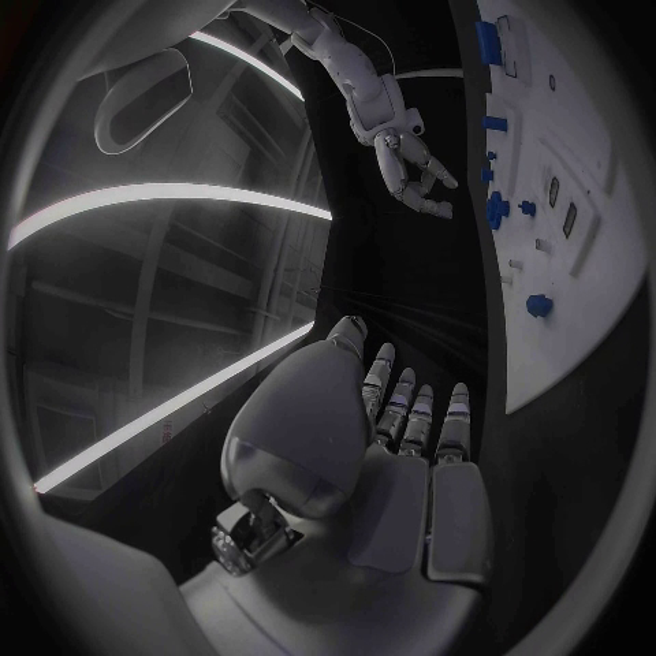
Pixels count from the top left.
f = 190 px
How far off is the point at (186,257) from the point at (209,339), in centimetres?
Approximately 80.7 centimetres
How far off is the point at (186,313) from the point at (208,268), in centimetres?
Approximately 47.1 centimetres
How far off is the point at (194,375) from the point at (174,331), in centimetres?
Approximately 49.6 centimetres
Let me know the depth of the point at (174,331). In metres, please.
Approximately 1.591 metres
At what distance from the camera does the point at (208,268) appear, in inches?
Approximately 71.3 inches
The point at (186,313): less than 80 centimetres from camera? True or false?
False
